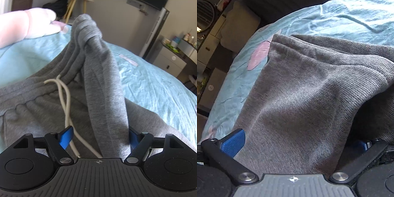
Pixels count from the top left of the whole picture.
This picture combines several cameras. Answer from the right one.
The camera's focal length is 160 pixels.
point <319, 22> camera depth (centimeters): 25.2
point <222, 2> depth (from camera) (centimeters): 139.9
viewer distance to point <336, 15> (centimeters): 22.2
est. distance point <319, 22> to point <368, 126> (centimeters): 20.9
